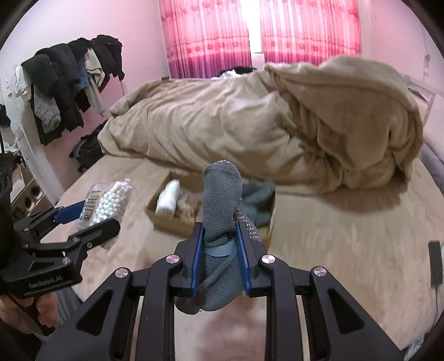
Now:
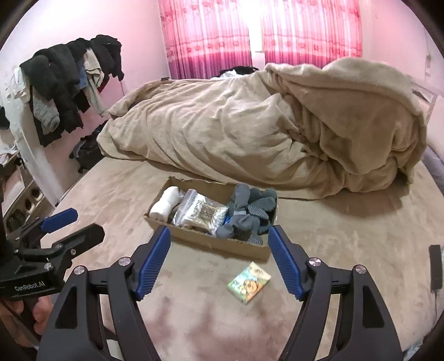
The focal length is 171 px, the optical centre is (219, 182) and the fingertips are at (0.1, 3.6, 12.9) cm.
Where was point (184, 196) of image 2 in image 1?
[184, 191]
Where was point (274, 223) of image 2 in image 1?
[272, 216]
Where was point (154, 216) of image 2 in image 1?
[161, 211]
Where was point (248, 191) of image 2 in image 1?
[243, 185]
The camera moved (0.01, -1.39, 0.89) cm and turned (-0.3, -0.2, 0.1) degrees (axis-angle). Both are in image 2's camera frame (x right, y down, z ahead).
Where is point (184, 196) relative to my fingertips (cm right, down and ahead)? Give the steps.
Same point in image 1: (184, 191)
Lens distortion: small
Without the rotation = (184, 191) rotated by (0.3, 0.2, -0.1) degrees = (185, 190)
Disparity in y = 190 − 196 = -6 px, too small to triangulate
Depth ≈ 38.1 cm
Right of the camera ≈ -8.0 cm
Down from the camera ≈ 3.2 cm
Offset = (right, down, depth) − fingertips = (-8.0, 3.2, 38.1) − (0.1, 3.6, 12.9) = (-8.1, -0.4, 25.2) cm
If I closed now, would that point be between the fingertips? no
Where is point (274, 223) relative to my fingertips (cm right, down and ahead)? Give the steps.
Same point in image 1: (272, 216)
Lens distortion: small
Without the rotation = (272, 216) rotated by (0.3, 0.2, -0.1) degrees = (273, 215)
Disparity in y = 215 − 223 = -8 px, too small to triangulate
Depth ≈ 28.5 cm
Right of the camera ≈ 9.6 cm
Down from the camera ≈ 7.3 cm
Offset = (right, down, depth) − fingertips = (9.6, 7.3, 28.5) − (0.1, 3.6, 12.9) = (9.5, 3.7, 15.6) cm
If I closed now, would that point be between the fingertips? no
